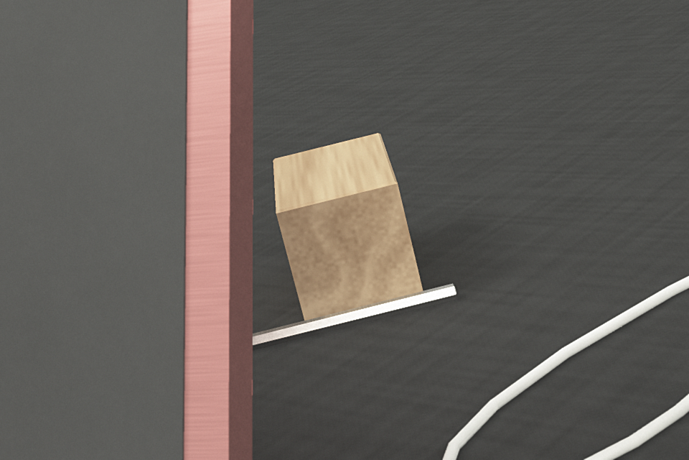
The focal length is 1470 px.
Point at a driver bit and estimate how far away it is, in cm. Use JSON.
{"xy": [354, 316], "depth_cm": 47.1}
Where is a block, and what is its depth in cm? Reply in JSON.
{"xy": [344, 226], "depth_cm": 46.8}
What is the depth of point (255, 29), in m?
1.025
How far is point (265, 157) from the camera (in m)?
0.695
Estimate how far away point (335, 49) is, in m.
0.894
